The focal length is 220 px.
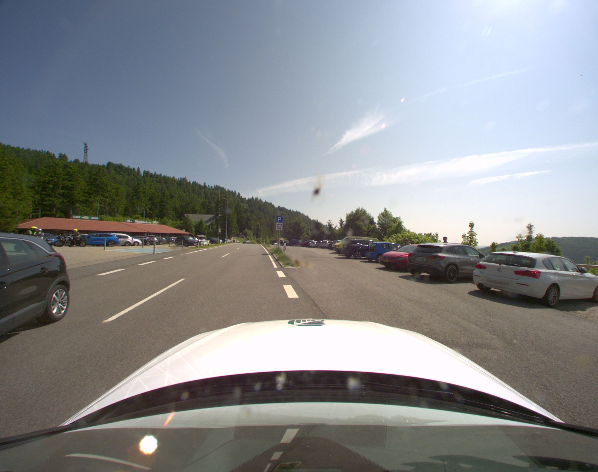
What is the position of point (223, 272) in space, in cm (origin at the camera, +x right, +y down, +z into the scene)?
(-335, 158, 943)

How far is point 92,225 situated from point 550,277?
271ft

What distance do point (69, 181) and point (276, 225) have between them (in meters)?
97.7

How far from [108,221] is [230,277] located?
89.0m

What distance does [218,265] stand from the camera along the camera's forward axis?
1161 centimetres

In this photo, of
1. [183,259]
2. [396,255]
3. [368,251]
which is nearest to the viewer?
[396,255]

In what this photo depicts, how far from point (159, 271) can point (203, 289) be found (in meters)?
4.76

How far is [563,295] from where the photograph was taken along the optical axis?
639 centimetres

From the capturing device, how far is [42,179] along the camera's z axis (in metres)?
78.2

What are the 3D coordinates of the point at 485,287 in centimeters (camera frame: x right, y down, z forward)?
(617, 177, 756)

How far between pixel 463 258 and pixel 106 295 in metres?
12.3

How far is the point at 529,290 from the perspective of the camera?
6063mm

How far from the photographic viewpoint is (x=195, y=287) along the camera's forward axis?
6.56m

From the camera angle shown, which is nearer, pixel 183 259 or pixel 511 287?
pixel 511 287

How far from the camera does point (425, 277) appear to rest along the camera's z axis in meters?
9.80

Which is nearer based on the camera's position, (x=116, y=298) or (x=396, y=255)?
(x=116, y=298)

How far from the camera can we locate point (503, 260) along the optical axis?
23.3 ft

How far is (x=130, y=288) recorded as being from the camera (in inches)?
261

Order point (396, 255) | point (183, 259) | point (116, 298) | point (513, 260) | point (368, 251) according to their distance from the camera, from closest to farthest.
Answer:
point (116, 298) < point (513, 260) < point (396, 255) < point (183, 259) < point (368, 251)

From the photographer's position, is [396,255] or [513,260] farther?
[396,255]

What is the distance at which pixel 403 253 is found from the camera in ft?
38.6

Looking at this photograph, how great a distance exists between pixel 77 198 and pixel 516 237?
10919 cm

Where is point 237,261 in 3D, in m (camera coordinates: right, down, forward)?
(-4.08, 1.63, 13.85)
